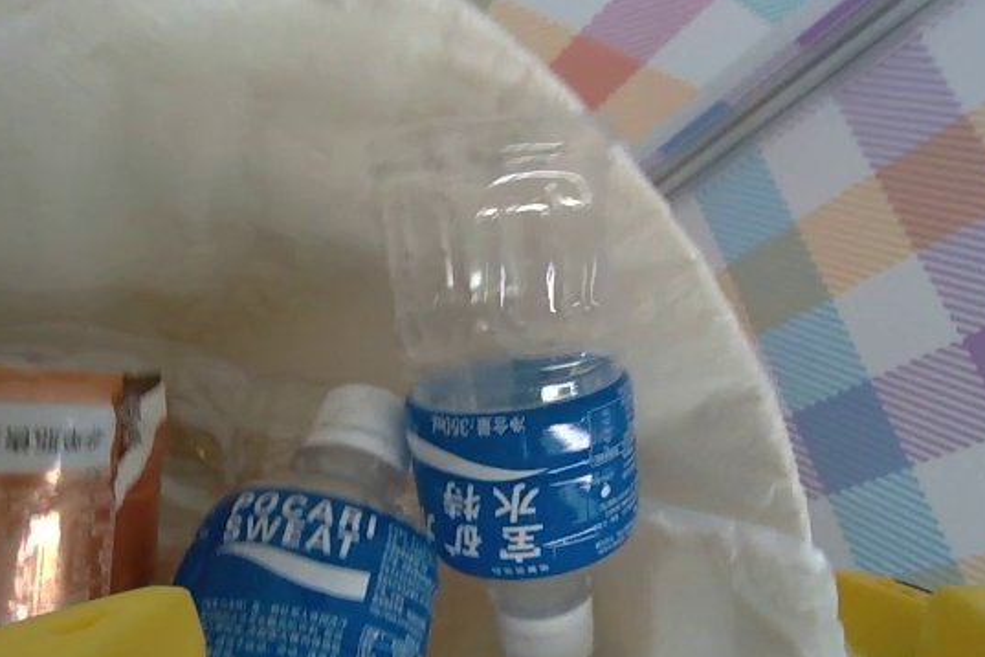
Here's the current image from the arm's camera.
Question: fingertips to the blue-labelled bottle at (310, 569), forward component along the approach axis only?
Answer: about 0.058 meters

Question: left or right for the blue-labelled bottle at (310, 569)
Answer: left

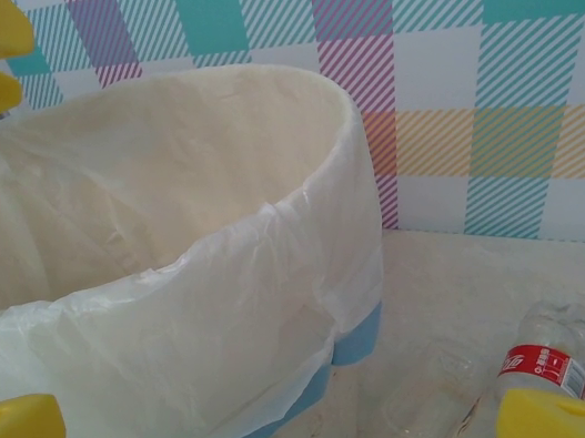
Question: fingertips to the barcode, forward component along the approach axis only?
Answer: about 0.195 meters

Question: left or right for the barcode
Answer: right

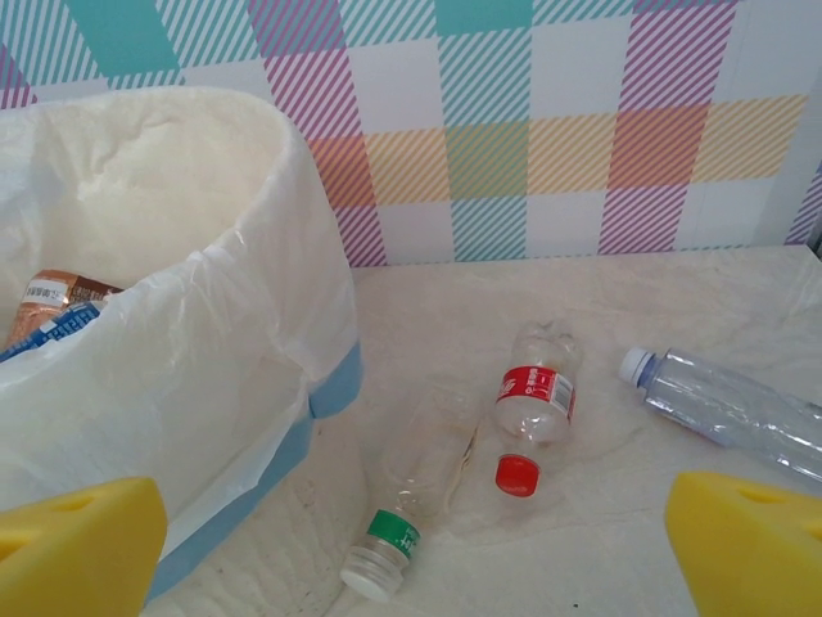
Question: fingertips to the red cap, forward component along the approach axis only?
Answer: about 0.212 meters

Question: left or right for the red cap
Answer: right

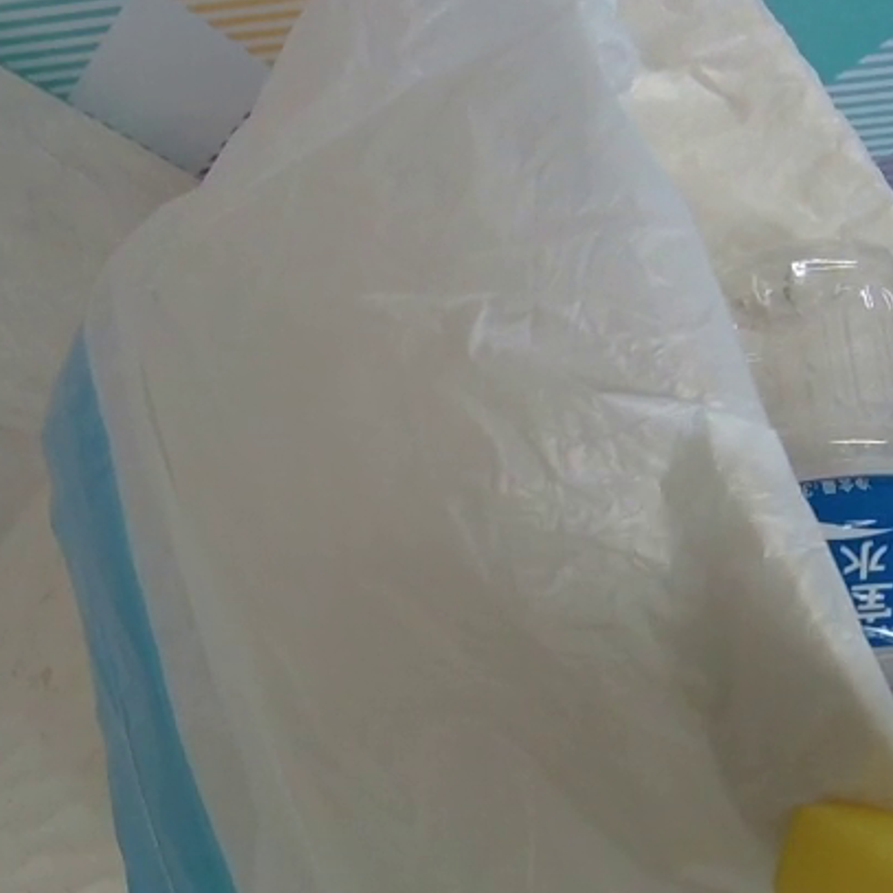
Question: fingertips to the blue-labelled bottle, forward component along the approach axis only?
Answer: about 0.225 meters

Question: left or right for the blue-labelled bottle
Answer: right

